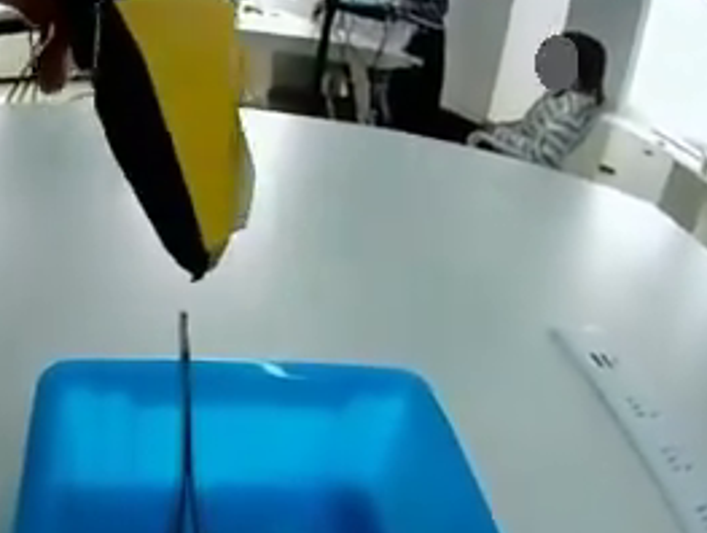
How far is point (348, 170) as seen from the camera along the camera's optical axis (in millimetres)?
545

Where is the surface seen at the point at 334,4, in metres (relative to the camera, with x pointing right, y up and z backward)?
(-0.009, 0.850, -1.708)

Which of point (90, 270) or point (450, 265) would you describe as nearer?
point (90, 270)

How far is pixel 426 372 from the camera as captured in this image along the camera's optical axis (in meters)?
0.281

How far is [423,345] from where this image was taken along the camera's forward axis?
0.302 m

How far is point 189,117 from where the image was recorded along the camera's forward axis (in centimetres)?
7.7

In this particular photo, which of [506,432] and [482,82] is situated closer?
[506,432]

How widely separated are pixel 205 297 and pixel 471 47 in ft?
14.058

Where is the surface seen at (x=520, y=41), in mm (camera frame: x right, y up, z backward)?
(1331, 1721, -3961)

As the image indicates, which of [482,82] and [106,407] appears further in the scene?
[482,82]

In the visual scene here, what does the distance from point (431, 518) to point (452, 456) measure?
2.0cm

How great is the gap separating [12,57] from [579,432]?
429.1 centimetres

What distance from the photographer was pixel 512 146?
1914 millimetres

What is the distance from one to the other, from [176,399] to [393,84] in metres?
2.311

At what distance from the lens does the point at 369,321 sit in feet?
1.014

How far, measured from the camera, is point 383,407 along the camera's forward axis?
18.3cm

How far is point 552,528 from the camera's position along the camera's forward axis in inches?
8.30

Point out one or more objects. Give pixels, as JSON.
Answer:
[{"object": "tweezers", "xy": [186, 512]}]
